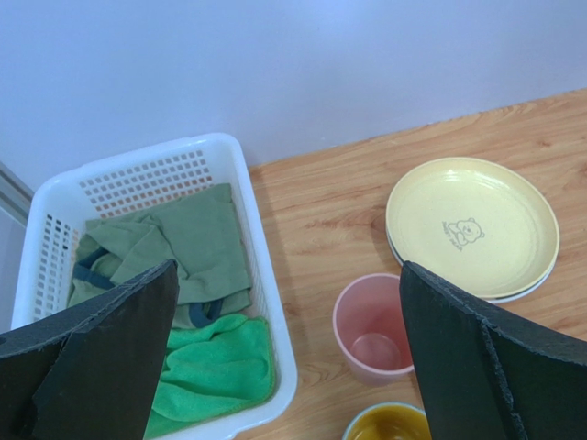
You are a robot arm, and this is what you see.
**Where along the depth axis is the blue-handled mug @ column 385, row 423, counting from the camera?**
Around 34.5 centimetres

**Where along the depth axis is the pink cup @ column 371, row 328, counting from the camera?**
Around 44.5 centimetres

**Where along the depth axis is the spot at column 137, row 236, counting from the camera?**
Around 49.2 centimetres

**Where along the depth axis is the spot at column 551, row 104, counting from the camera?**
Around 61.6 centimetres

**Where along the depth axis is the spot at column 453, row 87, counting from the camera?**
Around 57.0 centimetres

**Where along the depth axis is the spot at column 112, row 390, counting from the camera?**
Around 9.4 centimetres

